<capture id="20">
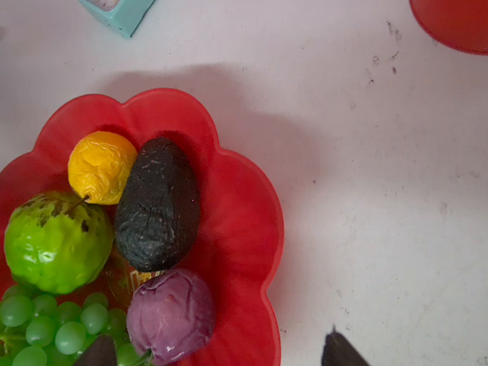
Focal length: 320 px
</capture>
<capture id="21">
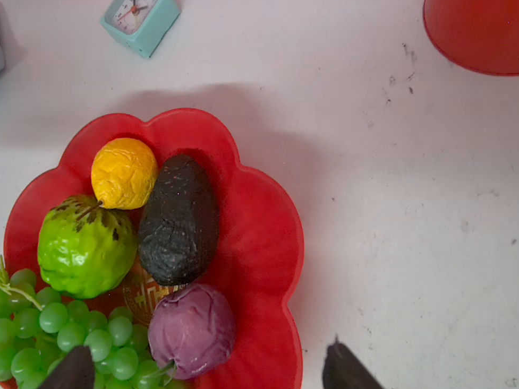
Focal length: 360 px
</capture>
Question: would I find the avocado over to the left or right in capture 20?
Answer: left

